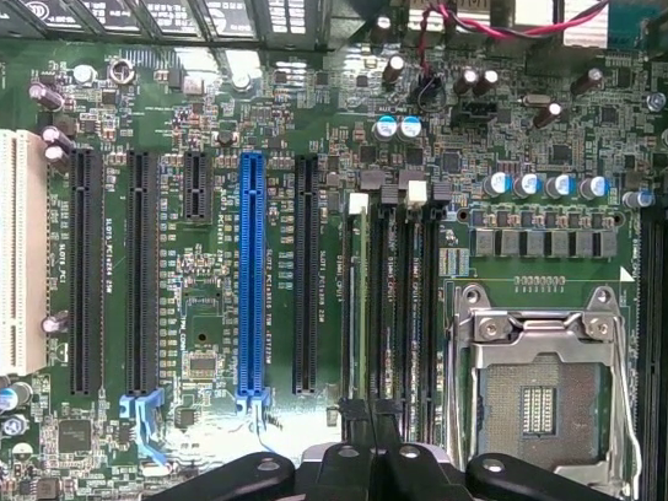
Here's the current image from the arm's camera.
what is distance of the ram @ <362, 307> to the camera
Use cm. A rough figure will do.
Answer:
About 19 centimetres.
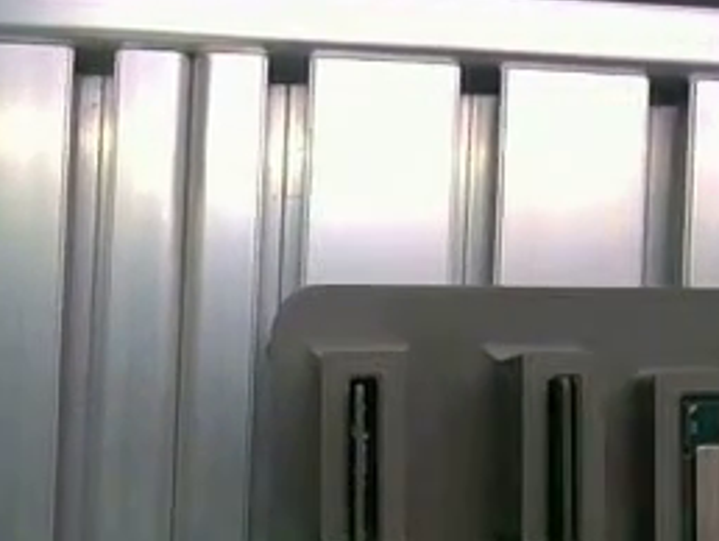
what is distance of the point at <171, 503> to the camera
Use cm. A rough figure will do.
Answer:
About 22 centimetres.
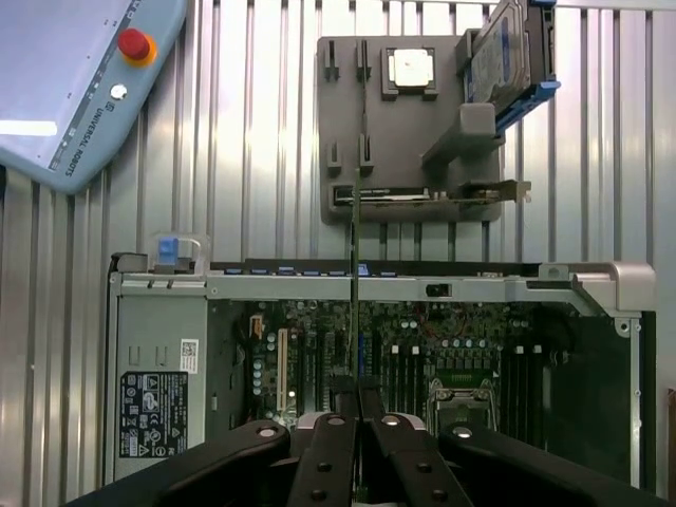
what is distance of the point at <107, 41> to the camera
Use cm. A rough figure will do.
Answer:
About 44 centimetres.
